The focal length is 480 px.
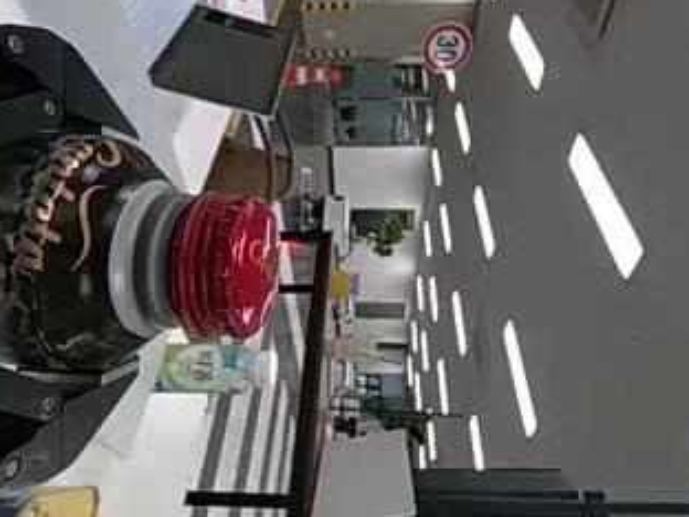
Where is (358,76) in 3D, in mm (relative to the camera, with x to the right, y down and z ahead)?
(244, -3113, 8114)

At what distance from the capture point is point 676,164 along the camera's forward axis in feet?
8.358

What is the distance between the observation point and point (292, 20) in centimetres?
692.9

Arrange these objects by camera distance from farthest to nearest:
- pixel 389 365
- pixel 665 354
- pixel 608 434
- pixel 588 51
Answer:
pixel 389 365 → pixel 588 51 → pixel 608 434 → pixel 665 354

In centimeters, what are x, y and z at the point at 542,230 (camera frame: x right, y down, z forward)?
(172.0, -24.1, 416.3)

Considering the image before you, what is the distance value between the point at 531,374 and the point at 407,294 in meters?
3.797

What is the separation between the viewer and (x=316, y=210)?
7617mm

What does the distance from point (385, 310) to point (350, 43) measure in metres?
4.205

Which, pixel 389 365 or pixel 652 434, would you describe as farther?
pixel 389 365

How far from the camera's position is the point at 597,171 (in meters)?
3.306

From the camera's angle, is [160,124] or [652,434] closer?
[160,124]

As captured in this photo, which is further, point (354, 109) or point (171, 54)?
point (354, 109)

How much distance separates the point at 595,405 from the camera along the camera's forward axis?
3173 mm

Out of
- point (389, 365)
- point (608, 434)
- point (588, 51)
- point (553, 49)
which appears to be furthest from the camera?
point (389, 365)

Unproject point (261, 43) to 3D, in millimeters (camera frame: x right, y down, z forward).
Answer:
(-168, -437, 959)

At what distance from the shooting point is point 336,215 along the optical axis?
761.5 cm

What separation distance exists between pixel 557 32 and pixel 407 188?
4091 mm

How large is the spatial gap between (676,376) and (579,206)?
1.481m

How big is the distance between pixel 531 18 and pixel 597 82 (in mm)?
1723

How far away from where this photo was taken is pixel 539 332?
4.079 m

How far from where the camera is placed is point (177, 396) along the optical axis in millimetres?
710

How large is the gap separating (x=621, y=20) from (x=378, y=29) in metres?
4.534

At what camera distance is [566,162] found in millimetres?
3796
